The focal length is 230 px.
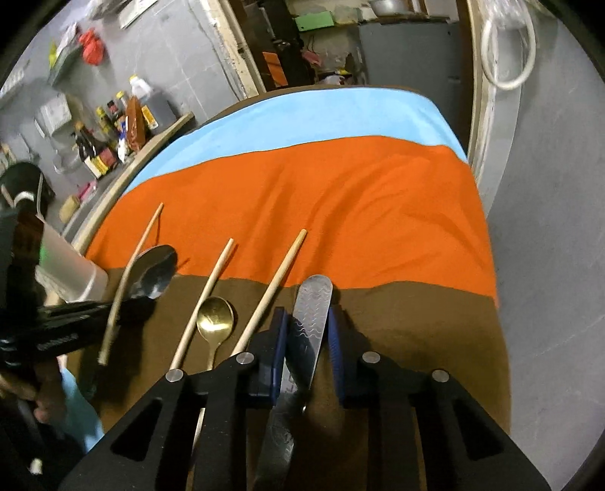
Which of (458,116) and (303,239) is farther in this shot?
(458,116)

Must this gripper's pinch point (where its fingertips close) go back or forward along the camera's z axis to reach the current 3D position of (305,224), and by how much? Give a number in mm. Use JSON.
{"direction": "forward", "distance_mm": 33}

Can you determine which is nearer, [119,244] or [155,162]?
[119,244]

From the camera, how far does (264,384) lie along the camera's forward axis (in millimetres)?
70

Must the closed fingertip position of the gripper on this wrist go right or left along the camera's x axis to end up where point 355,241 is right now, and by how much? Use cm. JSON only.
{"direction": "right", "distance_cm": 3.1}

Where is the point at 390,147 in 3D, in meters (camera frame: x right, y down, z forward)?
(0.078, -0.098, 0.186)

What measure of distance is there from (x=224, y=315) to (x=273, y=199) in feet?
0.321

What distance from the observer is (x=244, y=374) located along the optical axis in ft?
0.238

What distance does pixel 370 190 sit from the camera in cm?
16.5

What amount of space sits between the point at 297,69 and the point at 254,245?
1425 millimetres

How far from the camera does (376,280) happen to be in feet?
0.419

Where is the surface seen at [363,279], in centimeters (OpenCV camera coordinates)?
(3.4, 1.4, 13.0)

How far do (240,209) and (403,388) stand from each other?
6.80 inches

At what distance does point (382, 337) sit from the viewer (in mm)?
107

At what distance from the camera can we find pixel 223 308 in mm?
134

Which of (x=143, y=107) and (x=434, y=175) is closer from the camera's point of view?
(x=434, y=175)

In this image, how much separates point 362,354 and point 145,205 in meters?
0.310

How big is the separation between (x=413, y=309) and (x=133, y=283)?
21.5cm

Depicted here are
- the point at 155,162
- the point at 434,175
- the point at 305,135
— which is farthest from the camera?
the point at 155,162

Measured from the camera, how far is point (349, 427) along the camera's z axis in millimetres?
84

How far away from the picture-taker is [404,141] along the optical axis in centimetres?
19.1

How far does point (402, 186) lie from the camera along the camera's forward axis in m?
0.160

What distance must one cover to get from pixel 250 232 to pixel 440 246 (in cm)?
13.3

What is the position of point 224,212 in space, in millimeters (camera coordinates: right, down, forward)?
(-69, -36, 192)

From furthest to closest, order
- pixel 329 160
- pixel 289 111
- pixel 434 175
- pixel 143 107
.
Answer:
pixel 143 107
pixel 289 111
pixel 329 160
pixel 434 175

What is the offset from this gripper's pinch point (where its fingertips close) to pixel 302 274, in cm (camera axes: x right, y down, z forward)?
(-0.2, -2.5, 1.3)

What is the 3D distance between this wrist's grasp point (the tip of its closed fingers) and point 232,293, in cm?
5.0
